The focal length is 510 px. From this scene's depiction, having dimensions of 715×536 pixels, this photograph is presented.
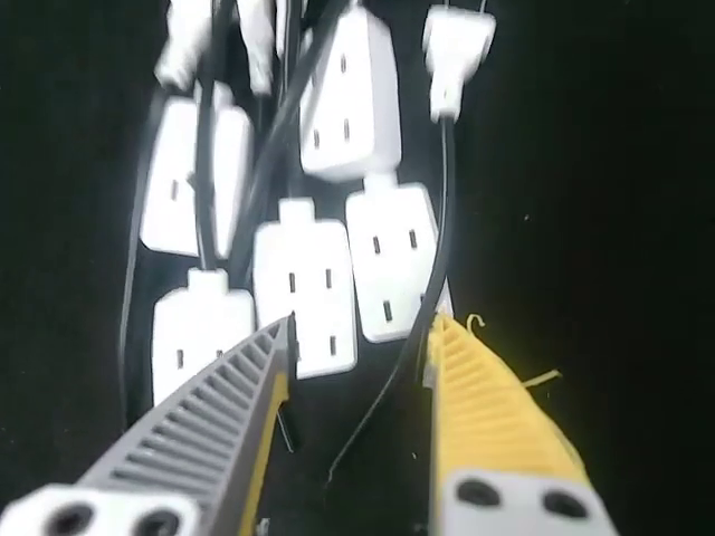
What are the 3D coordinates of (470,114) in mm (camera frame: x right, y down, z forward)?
(45, -52, 182)

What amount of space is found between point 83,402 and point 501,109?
0.603 ft

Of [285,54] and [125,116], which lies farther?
[125,116]

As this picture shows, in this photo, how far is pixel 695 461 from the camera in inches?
6.95

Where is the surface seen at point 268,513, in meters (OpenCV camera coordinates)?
(-0.027, 0.088, 0.179)

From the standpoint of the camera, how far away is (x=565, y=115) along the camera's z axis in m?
0.181

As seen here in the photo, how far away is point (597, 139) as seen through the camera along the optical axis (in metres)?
0.180

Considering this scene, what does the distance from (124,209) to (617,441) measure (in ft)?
0.637

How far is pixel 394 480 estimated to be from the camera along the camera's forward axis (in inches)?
7.00

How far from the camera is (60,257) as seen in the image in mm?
188

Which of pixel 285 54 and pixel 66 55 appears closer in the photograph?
pixel 285 54

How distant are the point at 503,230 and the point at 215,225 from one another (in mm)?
99

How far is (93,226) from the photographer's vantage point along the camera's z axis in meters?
0.188

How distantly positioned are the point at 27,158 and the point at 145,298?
2.83 inches

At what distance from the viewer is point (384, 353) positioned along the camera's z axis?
0.179 m

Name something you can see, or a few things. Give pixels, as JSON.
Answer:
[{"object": "black cord", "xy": [457, 50]}]

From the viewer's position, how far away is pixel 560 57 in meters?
0.182
